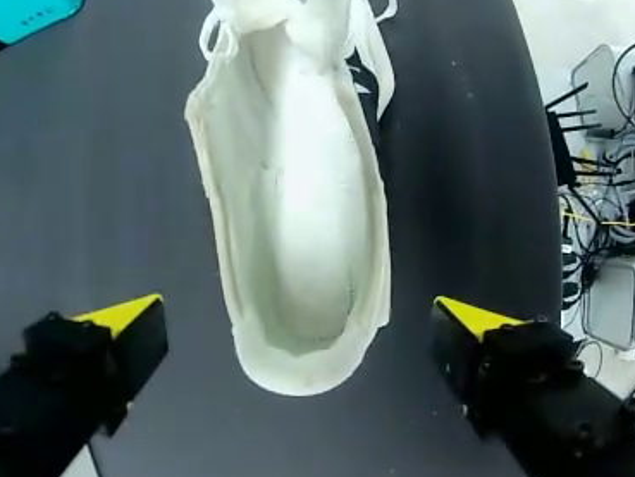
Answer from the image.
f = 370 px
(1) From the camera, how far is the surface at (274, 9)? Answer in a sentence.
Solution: The z-distance from the camera to the surface at (274, 9) is 13.1 cm.
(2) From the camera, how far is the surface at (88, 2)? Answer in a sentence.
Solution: The z-distance from the camera to the surface at (88, 2) is 25.7 cm.
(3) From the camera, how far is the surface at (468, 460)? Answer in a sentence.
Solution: The z-distance from the camera to the surface at (468, 460) is 23.1 cm.
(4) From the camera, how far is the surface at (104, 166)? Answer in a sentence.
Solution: The z-distance from the camera to the surface at (104, 166) is 25.4 cm.
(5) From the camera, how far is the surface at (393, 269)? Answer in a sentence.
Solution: The z-distance from the camera to the surface at (393, 269) is 23.4 cm.
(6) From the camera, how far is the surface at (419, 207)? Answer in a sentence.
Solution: The z-distance from the camera to the surface at (419, 207) is 23.1 cm.
